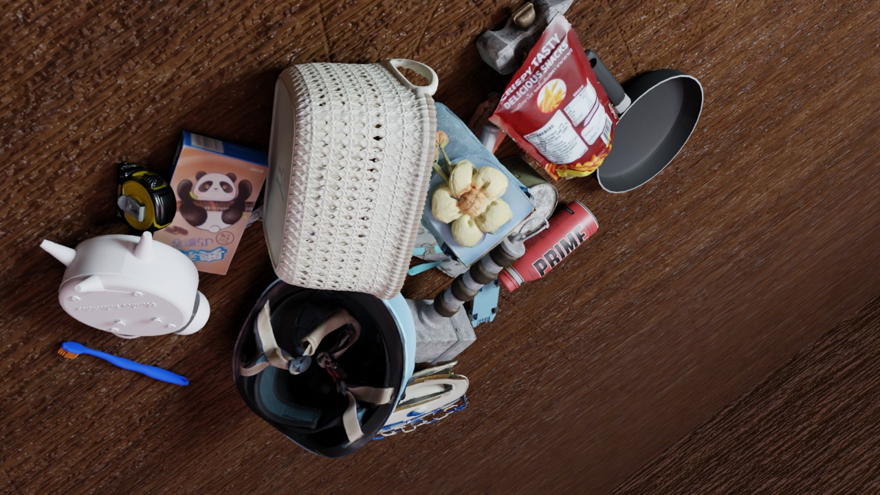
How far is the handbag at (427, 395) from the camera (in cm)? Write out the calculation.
Opposite edges: (372, 438), (467, 401)
Real size ≈ 16.9 cm
Size in pixels = √((467 − 372)² + (438 − 401)²) = 102 px
Focal length ≈ 630 px
Distance from the camera = focal length × real size / size in pixels = 630 × 16.9 / 102 = 104.4 cm
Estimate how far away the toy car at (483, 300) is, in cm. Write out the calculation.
Opposite edges: (496, 278), (472, 326)
Real size ≈ 9.1 cm
Size in pixels = √((496 − 472)² + (326 − 278)²) = 54 px
Distance from the camera = focal length × real size / size in pixels = 630 × 9.1 / 54 = 106.2 cm
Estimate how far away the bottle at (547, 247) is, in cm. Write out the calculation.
Opposite edges: (502, 285), (589, 210)
Real size ≈ 18.4 cm
Size in pixels = √((589 − 502)² + (285 − 210)²) = 115 px
Distance from the camera = focal length × real size / size in pixels = 630 × 18.4 / 115 = 100.8 cm
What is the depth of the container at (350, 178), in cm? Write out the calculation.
Opposite edges: (350, 63), (350, 291)
Real size ≈ 23.6 cm
Size in pixels = 291 − 63 = 228 px
Distance from the camera = focal length × real size / size in pixels = 630 × 23.6 / 228 = 65.2 cm
